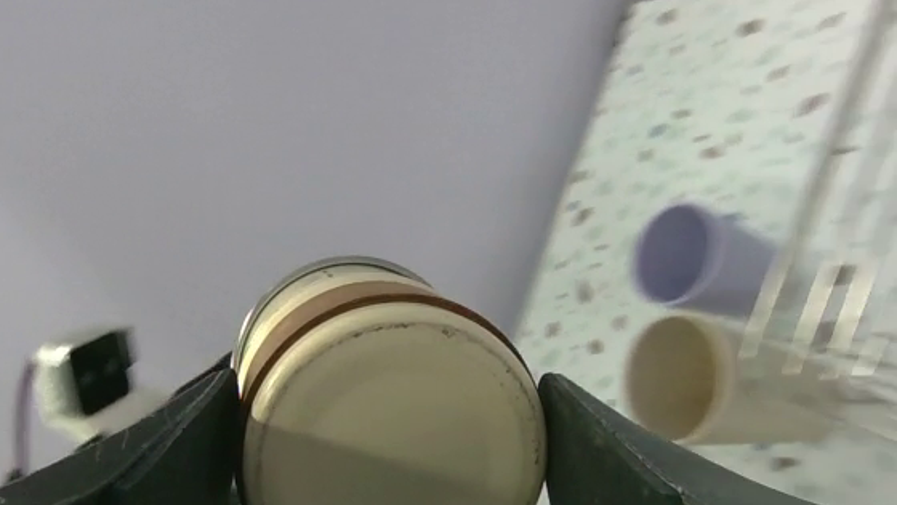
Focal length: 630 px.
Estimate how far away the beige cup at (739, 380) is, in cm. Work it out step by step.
True span ≈ 12.5 cm
Edges: (627, 380), (822, 380)
Apparent span = 822 - 627 = 195 px
Depth = focal length · true span / apparent span = 630 · 12.5 / 195 = 40.4 cm
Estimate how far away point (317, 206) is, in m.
0.708
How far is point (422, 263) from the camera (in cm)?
77.4
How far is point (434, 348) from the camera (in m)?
0.123
